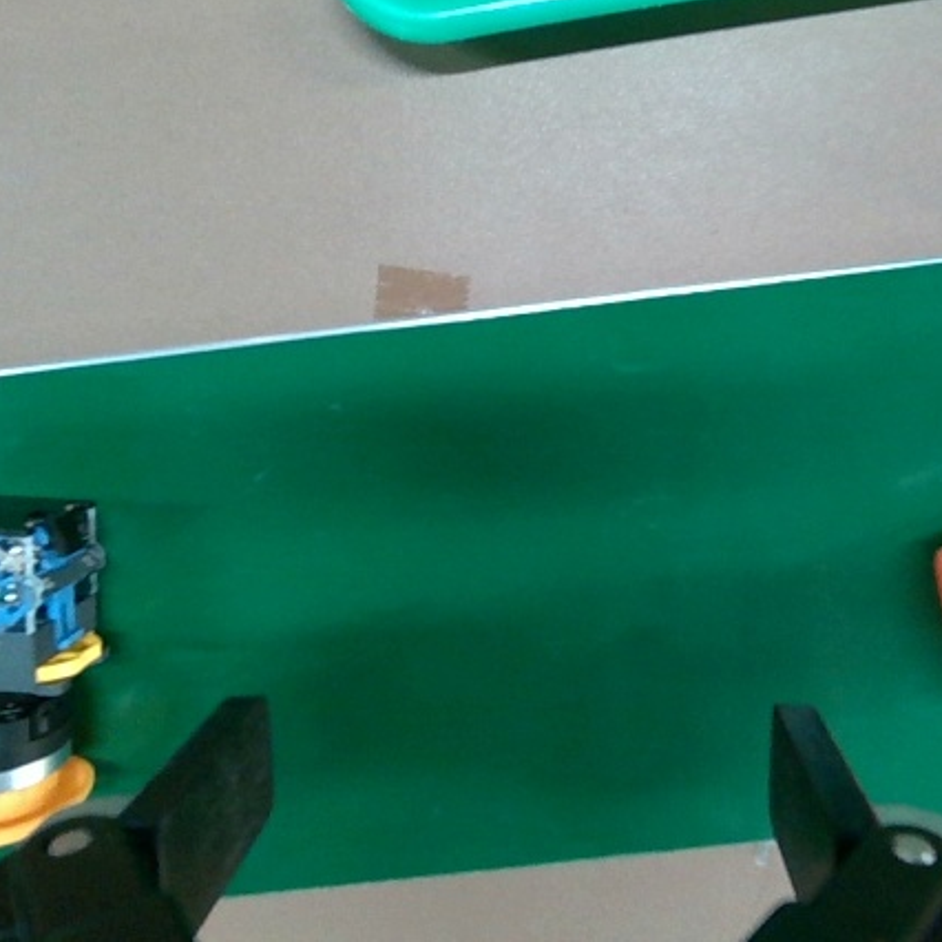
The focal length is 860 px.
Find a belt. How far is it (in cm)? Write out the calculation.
Pixel: (538, 498)
Edges: (570, 311), (629, 851)
Apparent span = √((629 - 570)² + (851 - 311)²) = 543 px
Actual span ≈ 14.2 cm
Depth = focal length · actual span / apparent span = 860 · 14.2 / 543 = 22.5 cm
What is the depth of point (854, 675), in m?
0.217
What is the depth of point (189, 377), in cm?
20.6
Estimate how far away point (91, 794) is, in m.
0.221
